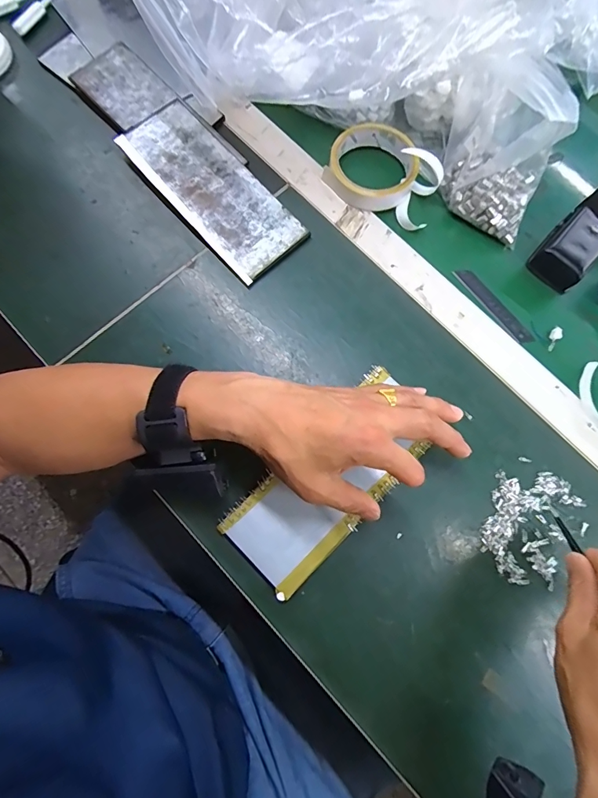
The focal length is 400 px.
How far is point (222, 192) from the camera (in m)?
0.400
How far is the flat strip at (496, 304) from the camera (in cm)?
40.2
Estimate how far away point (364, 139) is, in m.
0.404
